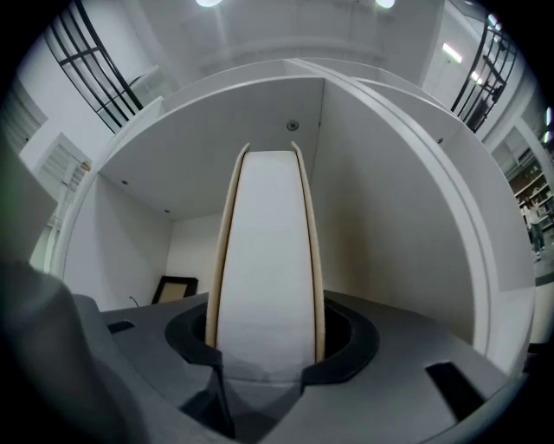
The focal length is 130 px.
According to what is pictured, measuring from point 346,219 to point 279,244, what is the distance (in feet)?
0.284

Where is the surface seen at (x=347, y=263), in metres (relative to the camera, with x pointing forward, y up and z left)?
(0.123, -0.043, -0.074)

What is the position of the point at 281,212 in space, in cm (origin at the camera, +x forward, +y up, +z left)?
(7.4, 0.6, -0.3)

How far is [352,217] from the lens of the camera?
106mm

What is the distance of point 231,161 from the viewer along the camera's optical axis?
18.0 cm

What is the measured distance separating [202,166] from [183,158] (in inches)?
1.27

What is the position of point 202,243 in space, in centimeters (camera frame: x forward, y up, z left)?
(28.8, -5.2, 17.8)

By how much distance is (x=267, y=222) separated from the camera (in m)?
0.070

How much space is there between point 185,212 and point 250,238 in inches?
12.24

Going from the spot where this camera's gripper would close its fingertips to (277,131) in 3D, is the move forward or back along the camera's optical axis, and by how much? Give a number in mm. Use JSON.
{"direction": "forward", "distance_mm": 38}

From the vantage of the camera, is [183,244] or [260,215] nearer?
[260,215]

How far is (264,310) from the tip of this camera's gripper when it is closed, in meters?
0.057

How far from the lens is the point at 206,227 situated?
303mm

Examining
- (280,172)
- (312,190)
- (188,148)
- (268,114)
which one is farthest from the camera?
(312,190)

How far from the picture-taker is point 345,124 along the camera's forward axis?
0.086 meters

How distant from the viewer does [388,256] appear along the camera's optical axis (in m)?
0.065

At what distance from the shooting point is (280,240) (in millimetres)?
66

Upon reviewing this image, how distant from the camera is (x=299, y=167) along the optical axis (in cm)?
9.3

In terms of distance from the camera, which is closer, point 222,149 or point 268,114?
point 268,114

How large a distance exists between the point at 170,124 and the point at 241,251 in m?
0.177

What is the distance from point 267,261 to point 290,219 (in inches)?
1.00

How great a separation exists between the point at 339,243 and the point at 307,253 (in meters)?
0.097

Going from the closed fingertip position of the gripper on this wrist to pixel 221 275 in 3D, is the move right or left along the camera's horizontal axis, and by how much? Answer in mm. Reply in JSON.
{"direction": "left", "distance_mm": 20}

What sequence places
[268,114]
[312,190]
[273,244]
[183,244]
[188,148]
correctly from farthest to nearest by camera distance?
[183,244] > [312,190] > [188,148] > [268,114] > [273,244]

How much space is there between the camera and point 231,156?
6.77 inches

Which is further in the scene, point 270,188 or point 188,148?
point 188,148

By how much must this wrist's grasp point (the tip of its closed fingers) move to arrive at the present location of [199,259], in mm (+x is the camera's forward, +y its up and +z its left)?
(166, -35, 172)
